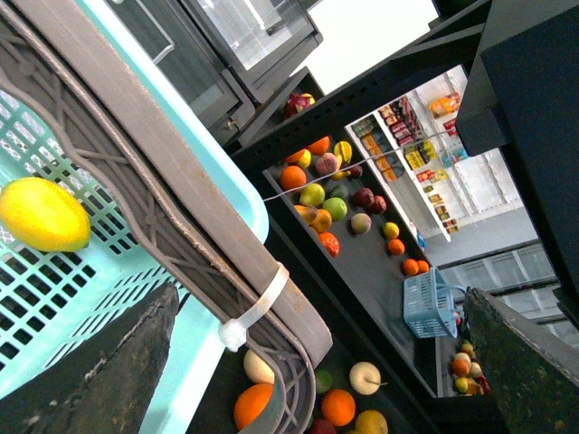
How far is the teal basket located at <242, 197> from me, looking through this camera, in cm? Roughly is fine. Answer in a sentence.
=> From where the picture was taken, the teal basket located at <242, 197> is about 33 cm away.
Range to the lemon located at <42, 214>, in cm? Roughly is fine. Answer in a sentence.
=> The estimated depth of the lemon located at <42, 214> from the camera is 31 cm.
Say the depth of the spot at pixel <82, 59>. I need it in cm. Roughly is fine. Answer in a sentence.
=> The z-distance from the camera to the spot at pixel <82, 59> is 10 cm.
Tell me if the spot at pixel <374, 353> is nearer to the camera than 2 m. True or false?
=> true
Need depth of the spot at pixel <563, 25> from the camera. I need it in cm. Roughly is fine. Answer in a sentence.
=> From the lens, the spot at pixel <563, 25> is about 20 cm away.
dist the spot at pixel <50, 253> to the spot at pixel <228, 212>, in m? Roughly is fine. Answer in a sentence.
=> The spot at pixel <50, 253> and the spot at pixel <228, 212> are 0.33 m apart.
